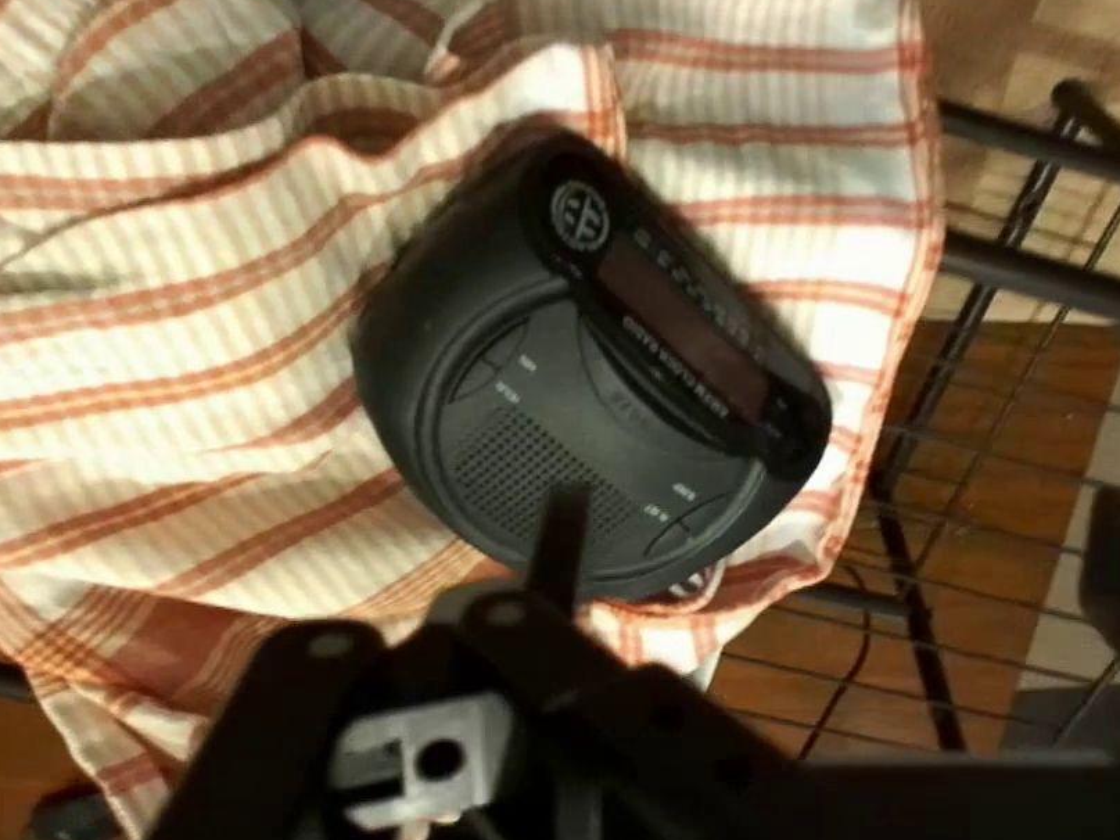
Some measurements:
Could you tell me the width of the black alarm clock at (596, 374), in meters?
Roughly 0.137 meters.
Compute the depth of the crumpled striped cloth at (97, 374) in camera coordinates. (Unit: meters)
About 0.263 meters.
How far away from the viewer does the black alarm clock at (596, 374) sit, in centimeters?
I'd estimate 28.0 centimeters.
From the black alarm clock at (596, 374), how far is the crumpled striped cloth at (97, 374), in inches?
I get 5.1 inches.
